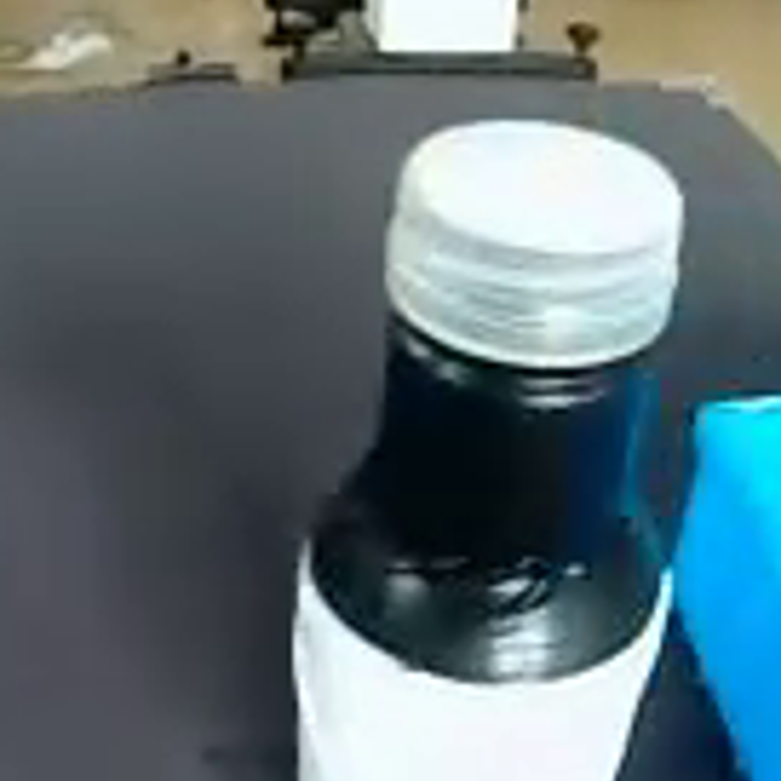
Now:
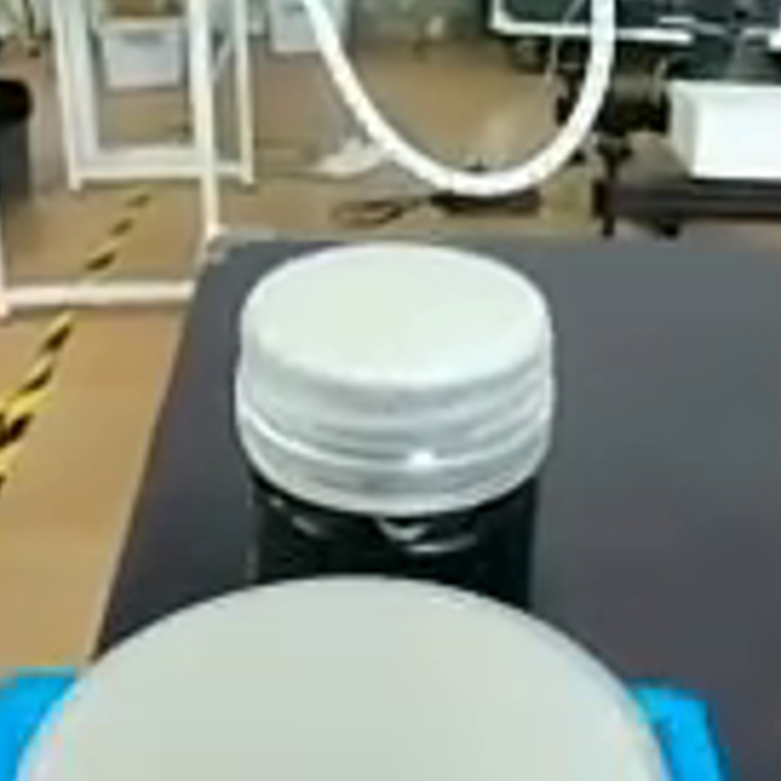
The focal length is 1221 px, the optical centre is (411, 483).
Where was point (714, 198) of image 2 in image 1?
[399, 71]
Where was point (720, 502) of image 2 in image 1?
out of view
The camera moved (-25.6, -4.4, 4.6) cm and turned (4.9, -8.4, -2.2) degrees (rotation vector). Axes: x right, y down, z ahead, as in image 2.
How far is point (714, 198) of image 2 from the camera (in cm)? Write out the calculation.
Same point in image 1: (399, 71)
Lens distortion: too large to triangulate
Depth by eye ≈ 241.5 cm
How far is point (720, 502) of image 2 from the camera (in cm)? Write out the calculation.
Same point in image 1: out of view, so can't triangulate
Depth by eye ≈ 46.8 cm
